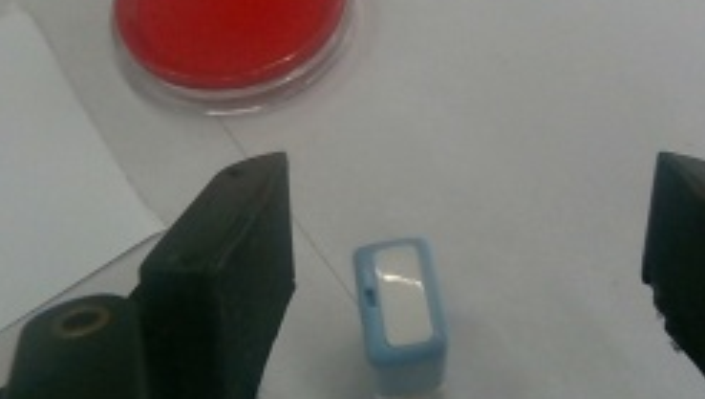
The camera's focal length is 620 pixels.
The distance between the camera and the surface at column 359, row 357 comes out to 16.6 cm.
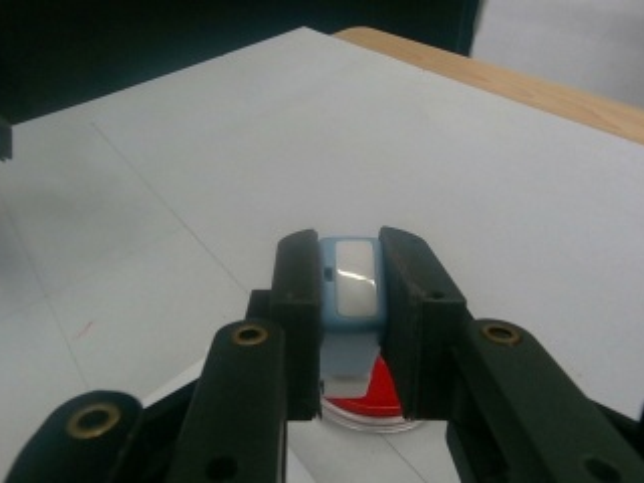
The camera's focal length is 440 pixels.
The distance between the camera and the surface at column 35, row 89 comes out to 70.8 cm.
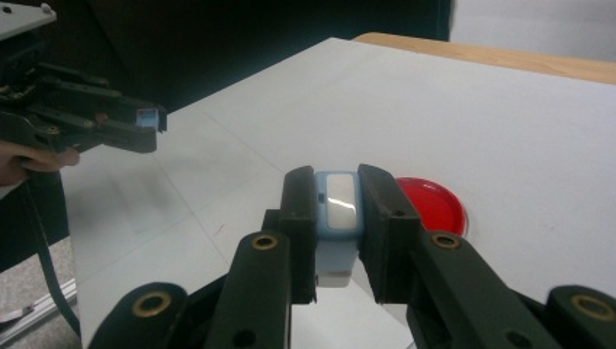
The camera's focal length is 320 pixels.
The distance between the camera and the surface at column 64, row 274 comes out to 120.3 cm.
